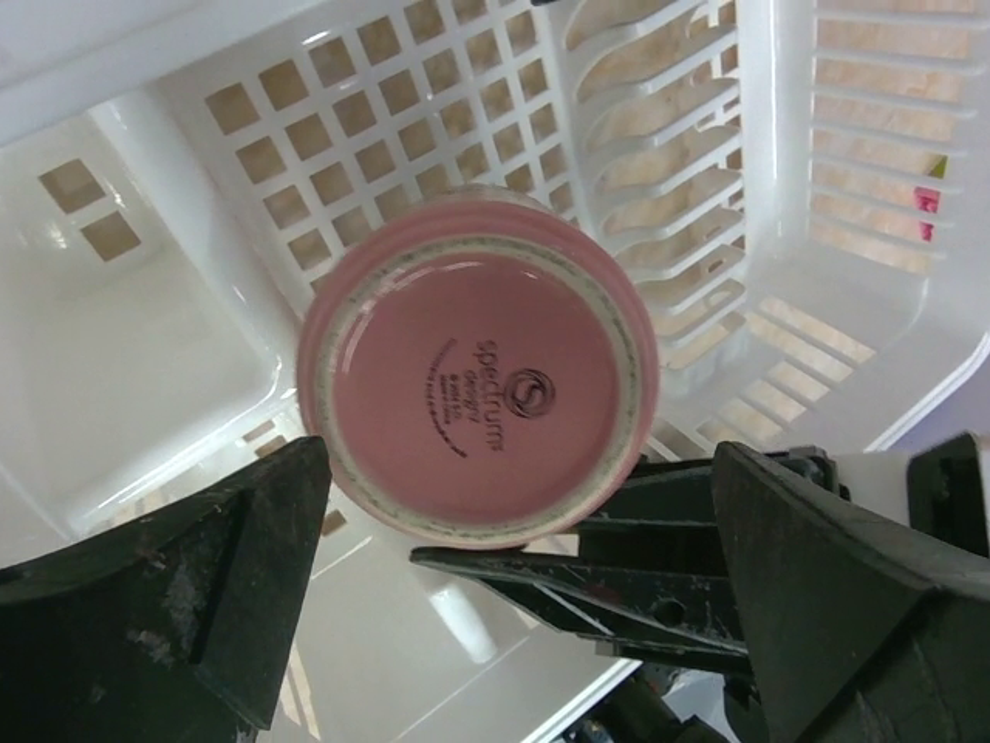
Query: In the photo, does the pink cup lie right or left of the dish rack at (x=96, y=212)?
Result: right
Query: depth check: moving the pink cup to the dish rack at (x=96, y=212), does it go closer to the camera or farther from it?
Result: farther
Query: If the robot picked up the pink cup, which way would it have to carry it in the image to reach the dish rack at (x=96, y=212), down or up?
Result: up
